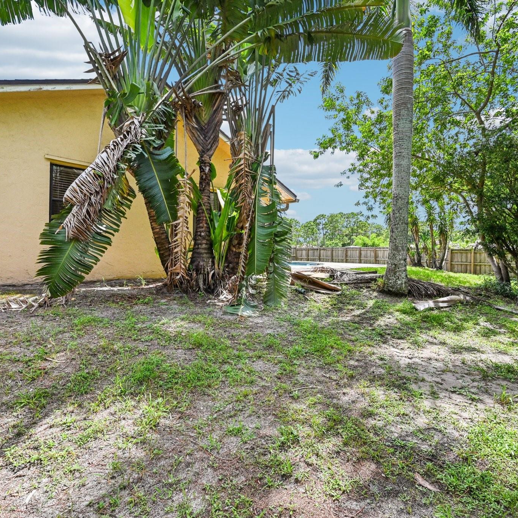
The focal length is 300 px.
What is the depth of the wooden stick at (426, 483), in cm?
188.0
